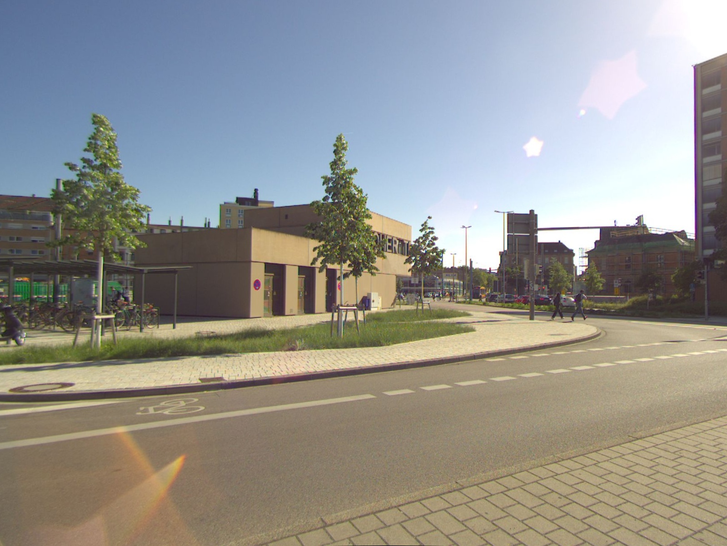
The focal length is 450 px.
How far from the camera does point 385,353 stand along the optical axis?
9.80 metres

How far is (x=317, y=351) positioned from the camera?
10467 millimetres

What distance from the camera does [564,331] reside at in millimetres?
15005

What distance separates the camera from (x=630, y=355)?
31.2 ft

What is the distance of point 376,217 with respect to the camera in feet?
120

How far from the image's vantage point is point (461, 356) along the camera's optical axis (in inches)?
387

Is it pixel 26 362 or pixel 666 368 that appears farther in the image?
pixel 26 362

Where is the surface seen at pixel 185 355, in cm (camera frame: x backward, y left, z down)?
(-1024, 395, 177)

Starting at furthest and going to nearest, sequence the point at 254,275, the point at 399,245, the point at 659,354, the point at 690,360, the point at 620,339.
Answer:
the point at 399,245 > the point at 254,275 > the point at 620,339 > the point at 659,354 > the point at 690,360

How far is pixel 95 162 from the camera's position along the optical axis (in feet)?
39.1

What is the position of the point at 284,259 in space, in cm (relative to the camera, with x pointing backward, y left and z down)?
(-2616, 455, -74)

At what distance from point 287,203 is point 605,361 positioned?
1106 inches

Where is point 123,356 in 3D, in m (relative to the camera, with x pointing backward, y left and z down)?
(-10.48, 5.41, 1.80)

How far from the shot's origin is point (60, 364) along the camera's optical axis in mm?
9178

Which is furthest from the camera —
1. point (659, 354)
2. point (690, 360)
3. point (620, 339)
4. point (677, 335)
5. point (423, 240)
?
point (423, 240)

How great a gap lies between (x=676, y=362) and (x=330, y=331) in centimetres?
958

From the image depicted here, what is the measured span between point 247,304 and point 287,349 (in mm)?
13376

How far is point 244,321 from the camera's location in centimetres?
2092

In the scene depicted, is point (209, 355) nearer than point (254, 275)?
Yes

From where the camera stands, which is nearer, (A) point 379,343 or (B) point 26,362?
(B) point 26,362

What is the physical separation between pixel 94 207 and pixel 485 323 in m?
15.0

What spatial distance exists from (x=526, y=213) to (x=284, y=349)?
19.5m

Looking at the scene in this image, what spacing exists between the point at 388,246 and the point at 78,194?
96.0ft
